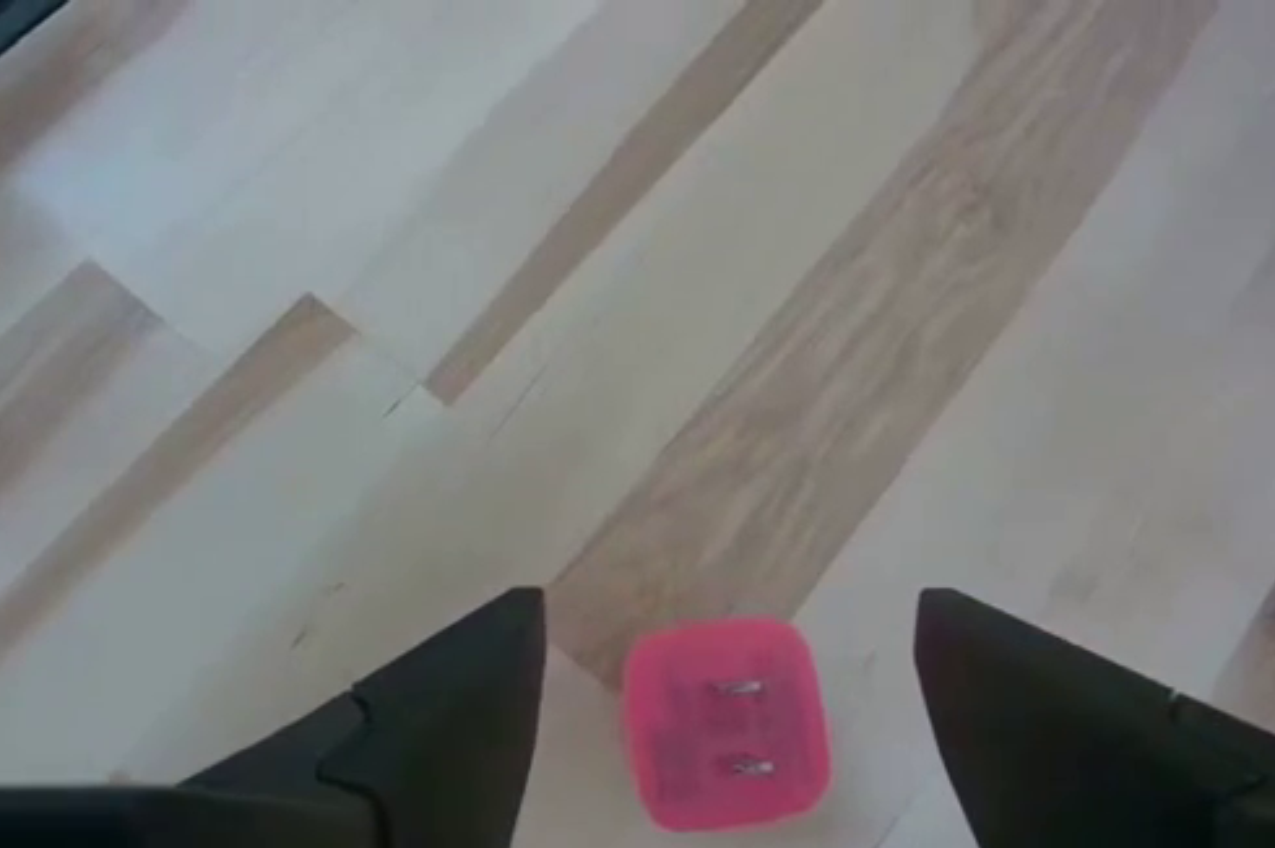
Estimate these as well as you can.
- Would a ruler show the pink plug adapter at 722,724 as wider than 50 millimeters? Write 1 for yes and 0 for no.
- 0
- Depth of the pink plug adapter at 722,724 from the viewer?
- about 143 millimeters
